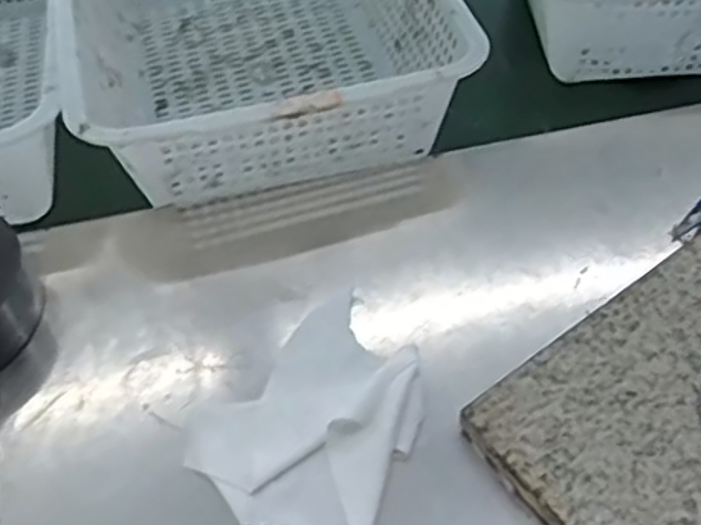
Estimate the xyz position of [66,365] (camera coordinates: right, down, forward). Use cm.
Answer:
(-18.1, 6.5, 56.5)

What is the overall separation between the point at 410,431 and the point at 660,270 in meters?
0.197

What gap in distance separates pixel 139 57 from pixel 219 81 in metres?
0.088

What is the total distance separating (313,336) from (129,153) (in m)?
0.189

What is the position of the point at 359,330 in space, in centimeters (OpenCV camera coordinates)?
(0.7, 4.3, 55.6)

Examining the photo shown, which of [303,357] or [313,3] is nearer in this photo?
[303,357]

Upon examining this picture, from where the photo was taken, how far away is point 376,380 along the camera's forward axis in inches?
20.72

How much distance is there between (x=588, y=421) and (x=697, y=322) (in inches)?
4.01

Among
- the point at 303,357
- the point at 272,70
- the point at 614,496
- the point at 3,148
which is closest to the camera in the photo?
the point at 614,496

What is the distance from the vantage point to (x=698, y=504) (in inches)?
17.98

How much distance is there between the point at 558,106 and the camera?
2.465 ft

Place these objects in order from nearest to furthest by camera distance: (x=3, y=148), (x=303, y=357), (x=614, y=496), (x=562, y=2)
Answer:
1. (x=614, y=496)
2. (x=303, y=357)
3. (x=3, y=148)
4. (x=562, y=2)

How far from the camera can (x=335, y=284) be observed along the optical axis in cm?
58.3

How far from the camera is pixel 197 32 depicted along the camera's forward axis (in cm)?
83.2

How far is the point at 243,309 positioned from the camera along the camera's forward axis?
576mm

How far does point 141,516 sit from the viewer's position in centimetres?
49.4

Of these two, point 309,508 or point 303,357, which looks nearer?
point 309,508

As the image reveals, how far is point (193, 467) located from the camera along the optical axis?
1.663ft

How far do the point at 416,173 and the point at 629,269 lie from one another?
17.7 cm

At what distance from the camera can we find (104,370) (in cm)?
55.6

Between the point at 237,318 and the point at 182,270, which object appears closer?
the point at 237,318

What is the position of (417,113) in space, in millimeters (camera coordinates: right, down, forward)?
(52, -115, 649)

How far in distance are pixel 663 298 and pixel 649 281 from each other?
0.048 ft
